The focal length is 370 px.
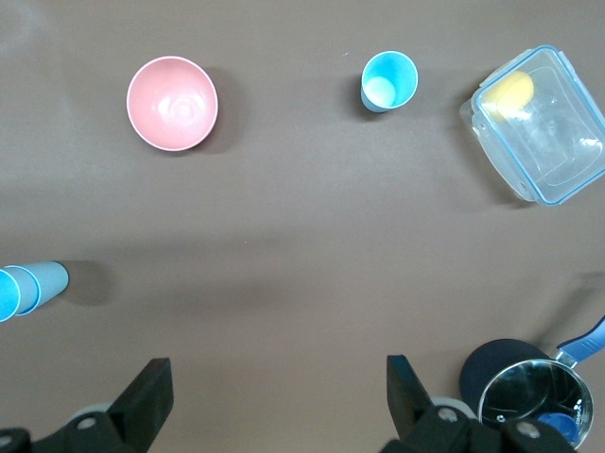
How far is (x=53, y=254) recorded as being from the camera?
614 mm

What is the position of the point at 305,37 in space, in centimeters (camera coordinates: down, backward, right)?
(-29.7, -56.4, 0.2)

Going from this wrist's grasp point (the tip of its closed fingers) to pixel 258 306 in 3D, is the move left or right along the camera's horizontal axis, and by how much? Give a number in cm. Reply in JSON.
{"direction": "left", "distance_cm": 6.7}

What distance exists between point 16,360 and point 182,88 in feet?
1.828

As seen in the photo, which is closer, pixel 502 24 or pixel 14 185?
pixel 502 24

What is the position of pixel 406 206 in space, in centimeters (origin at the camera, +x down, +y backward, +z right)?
(-3.6, -59.4, 16.6)

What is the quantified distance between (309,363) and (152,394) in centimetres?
53.4

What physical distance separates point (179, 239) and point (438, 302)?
1.463 feet

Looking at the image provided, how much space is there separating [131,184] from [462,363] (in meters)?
0.636

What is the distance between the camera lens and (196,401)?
0.643 metres

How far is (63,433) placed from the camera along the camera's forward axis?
0.099 m

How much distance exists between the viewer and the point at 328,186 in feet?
1.943

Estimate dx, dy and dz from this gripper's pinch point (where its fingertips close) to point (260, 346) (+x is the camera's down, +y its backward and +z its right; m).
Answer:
(0.145, -0.464, -0.065)

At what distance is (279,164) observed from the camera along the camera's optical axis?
23.19 inches

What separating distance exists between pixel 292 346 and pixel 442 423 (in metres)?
0.551

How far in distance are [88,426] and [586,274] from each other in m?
0.730

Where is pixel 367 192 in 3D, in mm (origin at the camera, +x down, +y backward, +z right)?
(-57, -593, 101)

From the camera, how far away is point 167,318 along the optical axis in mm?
625

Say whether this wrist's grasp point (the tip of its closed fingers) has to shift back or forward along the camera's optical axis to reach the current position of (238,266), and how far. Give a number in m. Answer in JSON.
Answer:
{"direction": "forward", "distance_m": 0.447}

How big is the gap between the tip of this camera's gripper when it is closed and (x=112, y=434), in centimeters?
7.8

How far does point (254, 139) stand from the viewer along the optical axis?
1.918 feet

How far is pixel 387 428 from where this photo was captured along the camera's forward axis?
644 millimetres

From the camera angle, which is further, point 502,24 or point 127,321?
point 127,321

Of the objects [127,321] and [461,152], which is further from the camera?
[127,321]

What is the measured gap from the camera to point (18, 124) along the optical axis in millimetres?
588
